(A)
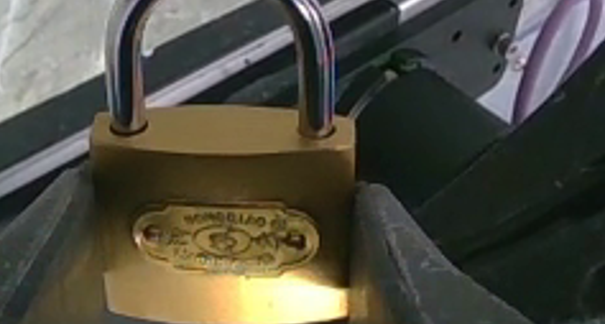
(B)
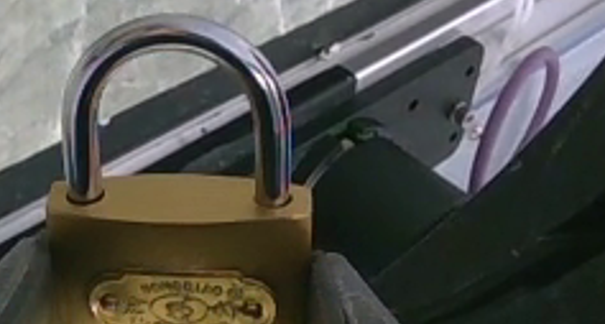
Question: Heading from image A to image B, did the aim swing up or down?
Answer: up

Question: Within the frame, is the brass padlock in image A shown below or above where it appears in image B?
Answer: above

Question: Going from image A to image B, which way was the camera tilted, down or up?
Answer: up

